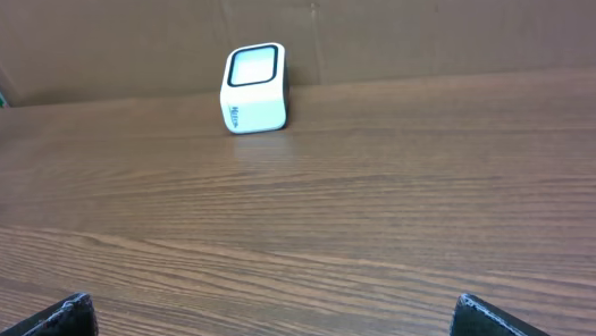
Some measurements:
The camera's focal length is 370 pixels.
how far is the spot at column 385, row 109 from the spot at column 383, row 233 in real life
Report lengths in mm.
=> About 243 millimetres apart.
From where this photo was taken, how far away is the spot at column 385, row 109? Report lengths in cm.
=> 52.9 centimetres from the camera.
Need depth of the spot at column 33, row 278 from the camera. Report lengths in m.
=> About 0.352 metres from the camera.
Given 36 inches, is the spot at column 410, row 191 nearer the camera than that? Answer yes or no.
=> Yes.
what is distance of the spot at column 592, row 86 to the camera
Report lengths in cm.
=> Estimated at 48.9 centimetres.
